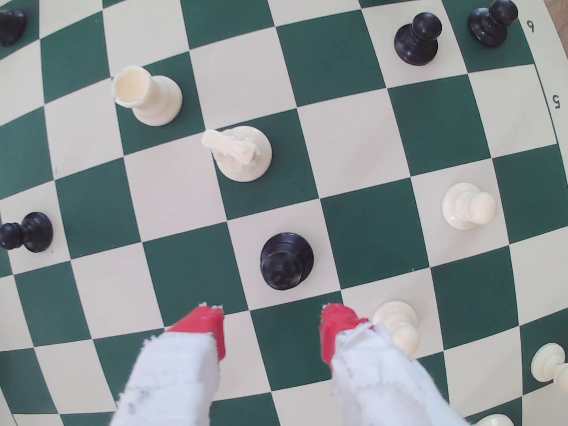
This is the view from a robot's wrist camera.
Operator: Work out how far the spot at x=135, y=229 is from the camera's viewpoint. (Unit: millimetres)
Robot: Approx. 195 mm
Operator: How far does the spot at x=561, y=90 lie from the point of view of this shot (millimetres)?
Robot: Approx. 182 mm
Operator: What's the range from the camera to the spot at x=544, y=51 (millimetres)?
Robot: Approx. 182 mm
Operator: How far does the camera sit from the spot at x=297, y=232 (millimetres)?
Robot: Approx. 190 mm
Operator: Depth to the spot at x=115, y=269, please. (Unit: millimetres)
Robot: Approx. 196 mm
